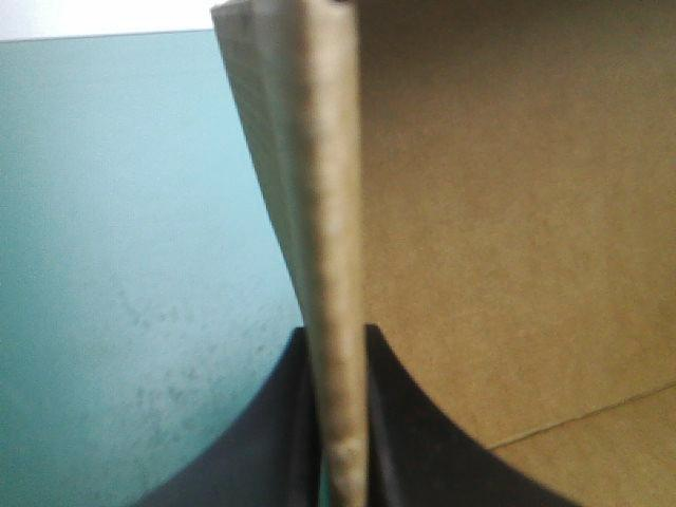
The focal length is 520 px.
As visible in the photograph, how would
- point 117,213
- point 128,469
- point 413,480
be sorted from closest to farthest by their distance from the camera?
point 413,480 → point 128,469 → point 117,213

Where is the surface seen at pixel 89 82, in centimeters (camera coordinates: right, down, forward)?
(-20.5, -12.2, 44.3)

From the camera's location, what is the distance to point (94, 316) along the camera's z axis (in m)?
0.354

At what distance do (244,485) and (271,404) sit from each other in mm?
22

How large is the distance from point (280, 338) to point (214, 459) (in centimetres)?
31.5

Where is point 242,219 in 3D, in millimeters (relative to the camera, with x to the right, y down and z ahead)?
(-73, -7, 418)

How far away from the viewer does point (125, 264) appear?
1.234ft

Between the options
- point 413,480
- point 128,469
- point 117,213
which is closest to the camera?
point 413,480

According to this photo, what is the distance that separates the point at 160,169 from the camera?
421mm

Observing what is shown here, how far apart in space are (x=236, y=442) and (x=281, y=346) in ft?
1.014

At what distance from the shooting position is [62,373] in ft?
1.091

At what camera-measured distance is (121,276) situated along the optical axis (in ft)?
1.218

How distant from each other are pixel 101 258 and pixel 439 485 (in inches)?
14.14

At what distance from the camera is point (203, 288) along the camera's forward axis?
383 mm

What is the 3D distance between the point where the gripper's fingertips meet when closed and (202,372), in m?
0.260

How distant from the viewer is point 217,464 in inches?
2.67

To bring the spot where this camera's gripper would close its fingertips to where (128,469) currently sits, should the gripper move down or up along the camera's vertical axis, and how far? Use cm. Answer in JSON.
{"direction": "down", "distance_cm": 11.4}

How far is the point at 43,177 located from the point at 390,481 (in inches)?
15.84

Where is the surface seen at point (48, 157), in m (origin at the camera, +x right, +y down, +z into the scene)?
(-0.217, -0.053, 0.400)

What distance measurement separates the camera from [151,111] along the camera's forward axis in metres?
0.445

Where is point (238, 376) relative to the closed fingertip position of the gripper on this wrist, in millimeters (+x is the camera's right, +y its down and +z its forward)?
(-67, 71, 239)

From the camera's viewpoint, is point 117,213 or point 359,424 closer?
point 359,424

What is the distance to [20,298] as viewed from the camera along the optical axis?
1.138 ft

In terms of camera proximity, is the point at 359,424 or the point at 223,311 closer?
the point at 359,424

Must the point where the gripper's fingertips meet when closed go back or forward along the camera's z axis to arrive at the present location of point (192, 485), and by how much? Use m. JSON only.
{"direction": "back", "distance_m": 0.057}
